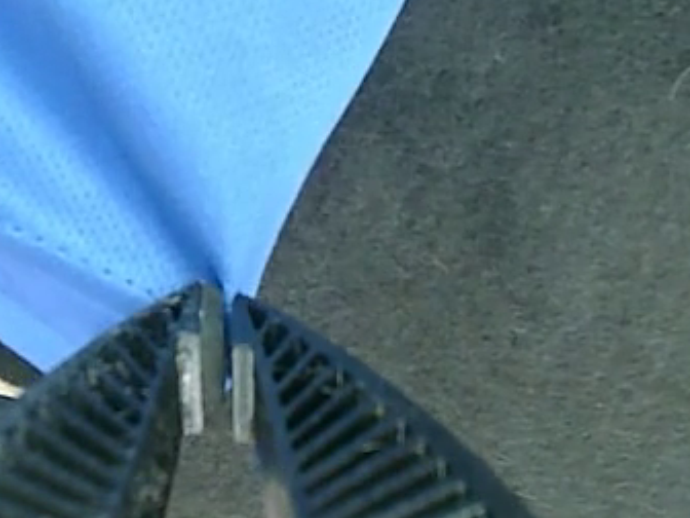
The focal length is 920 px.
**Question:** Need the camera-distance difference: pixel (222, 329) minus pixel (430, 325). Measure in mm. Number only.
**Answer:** -52

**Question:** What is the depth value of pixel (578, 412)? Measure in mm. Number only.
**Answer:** 188

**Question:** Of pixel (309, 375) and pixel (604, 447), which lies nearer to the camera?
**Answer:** pixel (309, 375)

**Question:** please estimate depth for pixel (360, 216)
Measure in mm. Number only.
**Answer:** 166

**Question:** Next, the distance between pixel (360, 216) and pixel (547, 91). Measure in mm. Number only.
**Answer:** 39

